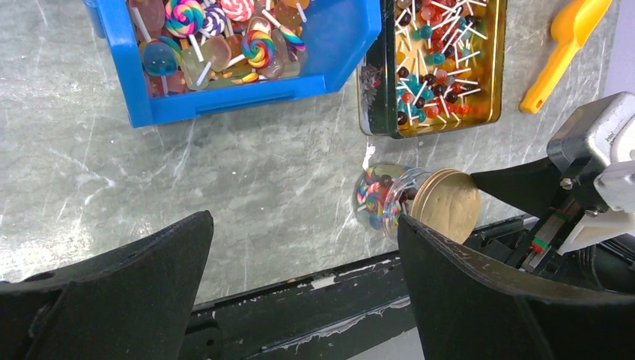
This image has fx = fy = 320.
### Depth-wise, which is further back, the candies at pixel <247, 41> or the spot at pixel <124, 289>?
That's the candies at pixel <247, 41>.

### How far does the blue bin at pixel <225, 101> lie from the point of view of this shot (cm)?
The camera is 21.8 cm from the blue bin at pixel <225, 101>.

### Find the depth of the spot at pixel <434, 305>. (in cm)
I'd estimate 10.2 cm.

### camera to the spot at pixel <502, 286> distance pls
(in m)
Around 0.071 m.

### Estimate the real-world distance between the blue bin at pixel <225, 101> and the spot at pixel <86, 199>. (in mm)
127 mm or so.

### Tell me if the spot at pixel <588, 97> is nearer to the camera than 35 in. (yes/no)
Yes

